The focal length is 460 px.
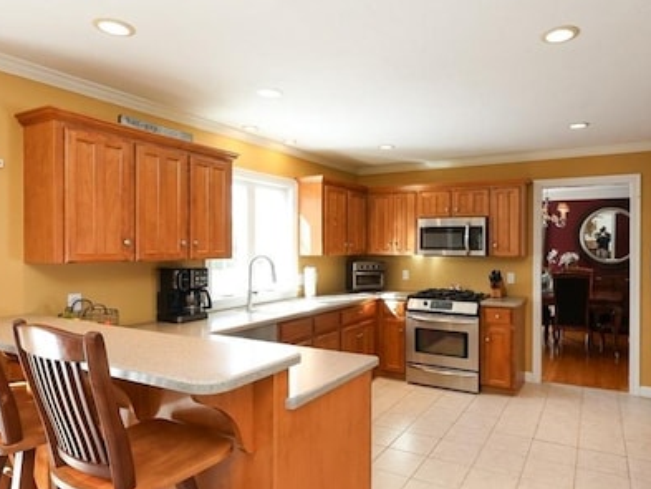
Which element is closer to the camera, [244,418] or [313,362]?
[244,418]

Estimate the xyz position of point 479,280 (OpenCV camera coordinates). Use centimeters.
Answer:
(180, 43, 513)

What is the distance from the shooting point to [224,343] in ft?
6.27

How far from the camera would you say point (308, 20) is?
2.20 meters

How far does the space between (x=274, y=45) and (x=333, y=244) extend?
2.81 m

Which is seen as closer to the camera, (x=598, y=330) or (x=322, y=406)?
(x=322, y=406)

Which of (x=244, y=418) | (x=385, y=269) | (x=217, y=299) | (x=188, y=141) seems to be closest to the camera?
(x=244, y=418)

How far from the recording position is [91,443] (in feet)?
4.45

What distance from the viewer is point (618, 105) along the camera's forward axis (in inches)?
124

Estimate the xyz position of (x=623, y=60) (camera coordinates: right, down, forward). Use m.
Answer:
(1.65, -1.01, 2.43)

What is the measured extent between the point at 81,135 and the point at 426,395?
3.58 metres

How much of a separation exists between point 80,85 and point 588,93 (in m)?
3.26

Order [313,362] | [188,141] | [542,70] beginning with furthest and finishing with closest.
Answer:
[188,141] > [542,70] > [313,362]

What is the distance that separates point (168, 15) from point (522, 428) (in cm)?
366

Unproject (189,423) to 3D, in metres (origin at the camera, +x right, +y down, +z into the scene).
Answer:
(-0.52, 0.70, 1.80)

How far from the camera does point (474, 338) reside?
4419 millimetres

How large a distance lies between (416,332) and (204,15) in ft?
11.7

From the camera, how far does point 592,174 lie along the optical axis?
445 centimetres

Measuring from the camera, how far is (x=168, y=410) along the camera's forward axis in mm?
1870

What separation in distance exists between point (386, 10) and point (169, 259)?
2.11 meters

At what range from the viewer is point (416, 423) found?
369 cm

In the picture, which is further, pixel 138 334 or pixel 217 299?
pixel 217 299

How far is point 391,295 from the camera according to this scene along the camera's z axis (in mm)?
5120
